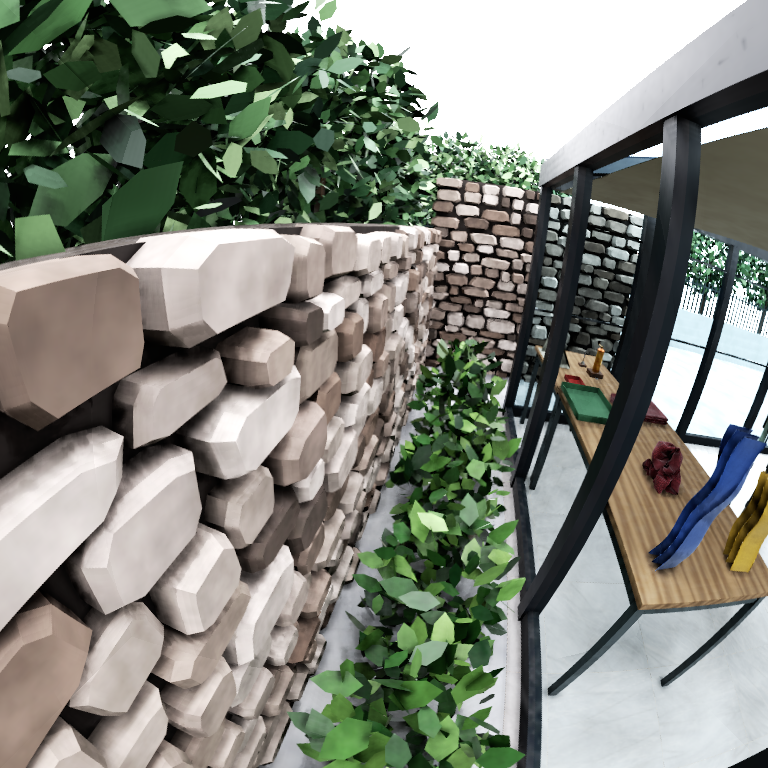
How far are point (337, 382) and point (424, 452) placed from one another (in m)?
0.62

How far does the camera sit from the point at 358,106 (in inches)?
113.20

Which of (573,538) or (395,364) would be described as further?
(395,364)

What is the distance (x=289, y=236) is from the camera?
66.4cm

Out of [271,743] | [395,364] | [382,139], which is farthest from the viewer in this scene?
[382,139]

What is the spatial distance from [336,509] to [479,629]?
71.2cm

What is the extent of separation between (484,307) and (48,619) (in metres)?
4.33

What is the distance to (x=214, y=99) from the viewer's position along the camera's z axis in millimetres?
765

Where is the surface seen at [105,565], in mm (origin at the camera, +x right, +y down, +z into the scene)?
(-298, 194, 289)

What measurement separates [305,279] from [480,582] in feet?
3.17

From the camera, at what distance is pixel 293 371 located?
726 mm

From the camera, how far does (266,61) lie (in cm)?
120.3

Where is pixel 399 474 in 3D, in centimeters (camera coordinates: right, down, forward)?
(7.5, 43.5, 176.0)

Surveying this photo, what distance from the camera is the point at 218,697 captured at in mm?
481

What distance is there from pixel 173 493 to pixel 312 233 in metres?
0.63

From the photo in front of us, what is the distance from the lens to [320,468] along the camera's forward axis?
1.00 m

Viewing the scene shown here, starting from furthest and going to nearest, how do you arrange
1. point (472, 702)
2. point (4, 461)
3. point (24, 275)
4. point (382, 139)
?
point (382, 139), point (472, 702), point (4, 461), point (24, 275)

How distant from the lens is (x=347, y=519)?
148.2cm

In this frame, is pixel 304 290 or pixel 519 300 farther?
pixel 519 300

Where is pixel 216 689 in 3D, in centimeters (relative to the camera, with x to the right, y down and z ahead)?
(-30.9, 56.3, 47.7)

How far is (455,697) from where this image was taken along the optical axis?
636 mm

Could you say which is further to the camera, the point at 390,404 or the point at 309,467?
the point at 390,404

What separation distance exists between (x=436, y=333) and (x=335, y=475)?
3359 mm
